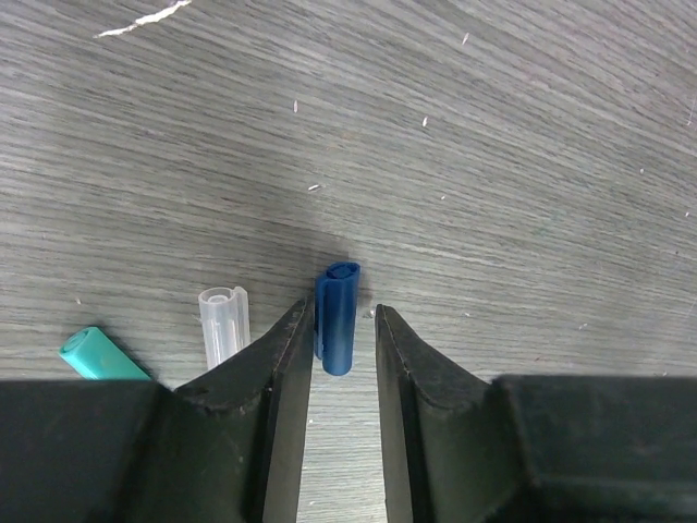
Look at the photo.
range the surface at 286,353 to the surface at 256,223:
5.1 cm
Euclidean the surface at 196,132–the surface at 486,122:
9.5 cm
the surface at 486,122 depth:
14.7 cm
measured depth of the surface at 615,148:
17.1 cm
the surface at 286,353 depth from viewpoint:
9.8 cm
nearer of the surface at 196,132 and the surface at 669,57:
the surface at 196,132
